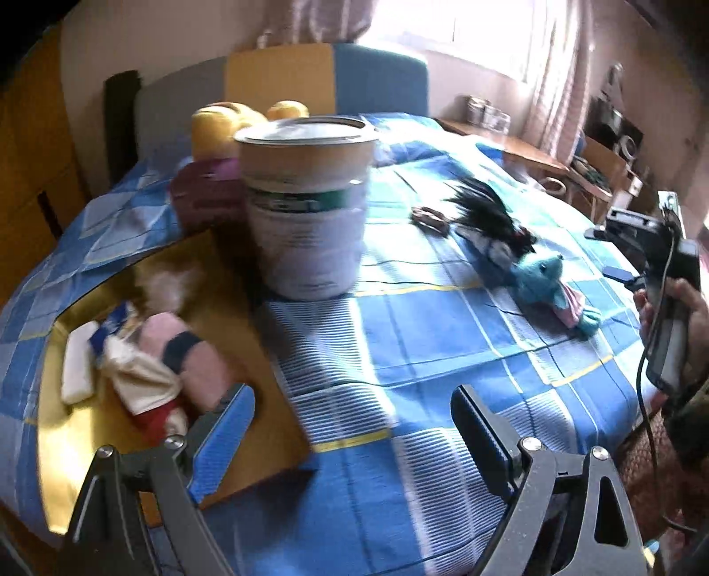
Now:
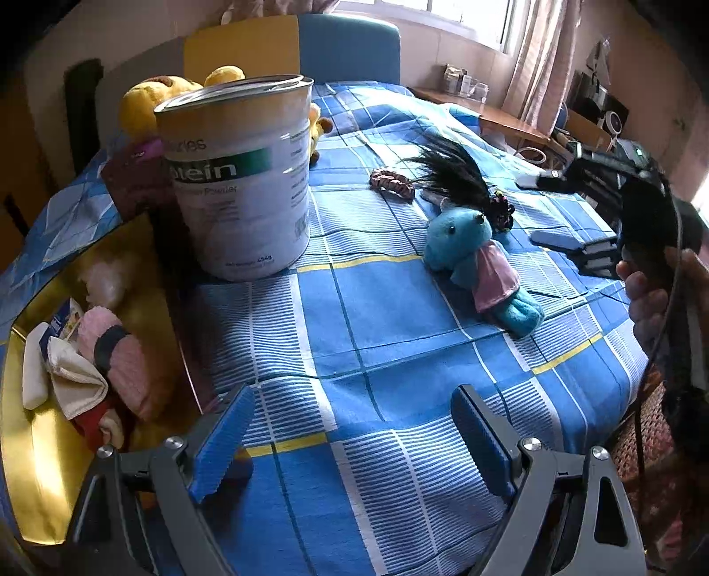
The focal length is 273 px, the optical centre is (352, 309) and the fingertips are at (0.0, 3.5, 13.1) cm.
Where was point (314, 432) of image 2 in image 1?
[377, 430]
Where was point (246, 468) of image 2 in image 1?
[314, 461]
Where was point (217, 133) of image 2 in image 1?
[305, 172]
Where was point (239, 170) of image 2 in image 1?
[319, 206]
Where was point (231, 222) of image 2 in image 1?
[305, 249]
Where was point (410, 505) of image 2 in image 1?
[454, 491]
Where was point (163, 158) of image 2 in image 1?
[240, 183]
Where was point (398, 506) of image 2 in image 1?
[445, 492]
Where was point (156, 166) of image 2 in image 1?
[225, 188]
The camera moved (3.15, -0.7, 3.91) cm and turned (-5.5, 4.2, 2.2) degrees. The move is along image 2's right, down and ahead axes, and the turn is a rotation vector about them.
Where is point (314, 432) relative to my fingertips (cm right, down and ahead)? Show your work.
In image 1: (377, 430)
Lens distortion: too large to triangulate
Depth ≈ 15.7 cm
Right of the camera ≈ -2.4 cm
Down from the camera ≈ 7.7 cm
From the fingertips = (right, down, depth) − fingertips = (-2.4, 7.7, 15.7) − (0.0, 3.5, 13.1) = (-2.4, 4.2, 2.6) cm
Is that point where the fingertips would close? no
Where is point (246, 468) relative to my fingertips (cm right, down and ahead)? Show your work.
In image 1: (314, 461)
Lens distortion: too large to triangulate
Depth ≈ 14.0 cm
Right of the camera ≈ -6.6 cm
Down from the camera ≈ 9.9 cm
From the fingertips = (right, down, depth) − fingertips = (-6.6, 9.9, 14.0) − (0.0, 3.5, 13.1) = (-6.6, 6.4, 0.9) cm
Is that point where the fingertips would close? no
